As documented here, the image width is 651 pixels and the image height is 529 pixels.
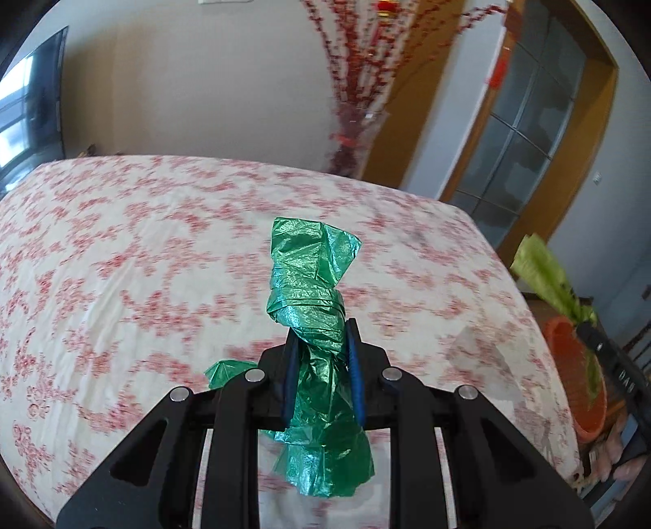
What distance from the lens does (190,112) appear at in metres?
0.666

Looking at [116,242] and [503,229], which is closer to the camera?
[116,242]

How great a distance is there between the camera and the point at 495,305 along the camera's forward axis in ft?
0.992

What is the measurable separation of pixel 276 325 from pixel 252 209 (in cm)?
17.8

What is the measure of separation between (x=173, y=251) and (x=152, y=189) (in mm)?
159

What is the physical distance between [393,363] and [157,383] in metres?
0.197

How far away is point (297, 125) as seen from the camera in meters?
0.757

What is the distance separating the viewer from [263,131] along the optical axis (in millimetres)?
761

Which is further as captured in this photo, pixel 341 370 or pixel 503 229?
pixel 503 229

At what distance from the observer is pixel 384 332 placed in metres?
0.229

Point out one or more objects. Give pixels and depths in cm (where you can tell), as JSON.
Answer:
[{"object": "basket", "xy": [570, 366]}, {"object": "floral tablecloth", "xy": [122, 260], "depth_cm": 20.5}, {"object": "crumpled dark green plastic bag", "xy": [309, 280], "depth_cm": 11.4}]

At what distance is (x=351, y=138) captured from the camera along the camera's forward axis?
50.4 centimetres

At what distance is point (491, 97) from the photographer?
2.064 ft

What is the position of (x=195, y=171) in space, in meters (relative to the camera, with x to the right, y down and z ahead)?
(-0.221, -0.159, 0.369)

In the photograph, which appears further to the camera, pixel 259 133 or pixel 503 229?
pixel 503 229

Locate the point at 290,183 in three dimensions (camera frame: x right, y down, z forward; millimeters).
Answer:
(-57, -133, 399)

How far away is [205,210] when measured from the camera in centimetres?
29.8

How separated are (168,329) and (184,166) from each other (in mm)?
328
